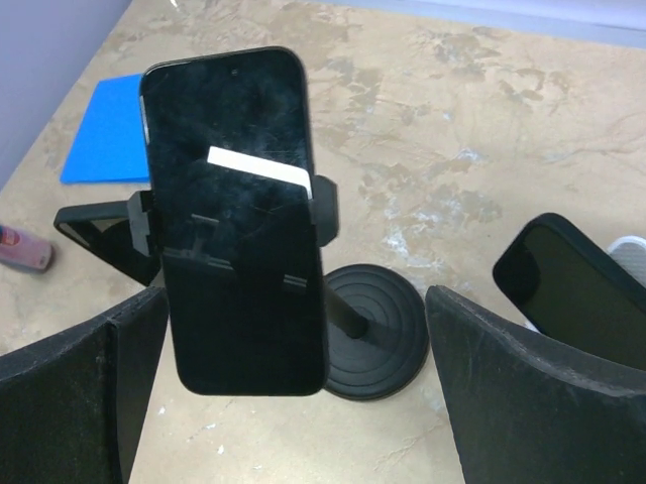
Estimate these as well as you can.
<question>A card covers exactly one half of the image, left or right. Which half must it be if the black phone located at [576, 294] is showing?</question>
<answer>Left</answer>
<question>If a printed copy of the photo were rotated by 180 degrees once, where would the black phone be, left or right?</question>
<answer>Left</answer>
